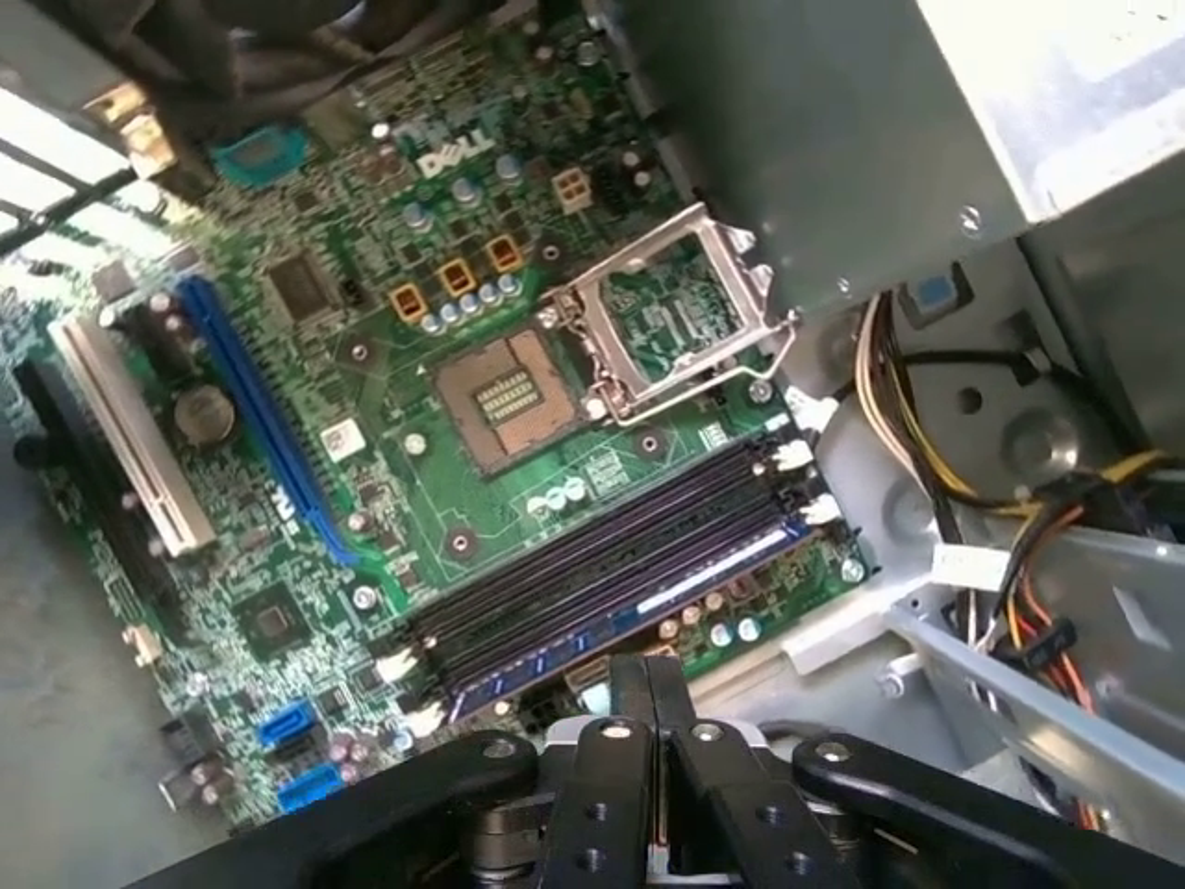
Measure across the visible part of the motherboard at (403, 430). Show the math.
Physical span ~ 25.2 cm
Opposite edges: (93, 567), (767, 272)
Apparent span = sqrt((767 - 93)**2 + (567 - 272)**2) = 736 px
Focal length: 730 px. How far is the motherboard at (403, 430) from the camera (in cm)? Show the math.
Distance = focal length * physical span / apparent span = 730 * 25.2 / 736 = 25.0 cm
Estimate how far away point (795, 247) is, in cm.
20.8
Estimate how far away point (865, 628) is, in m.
0.268
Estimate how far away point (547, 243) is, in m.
0.256
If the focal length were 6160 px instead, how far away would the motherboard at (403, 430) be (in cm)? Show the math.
Distance = focal length * physical span / apparent span = 6160 * 25.2 / 736 = 210.9 cm
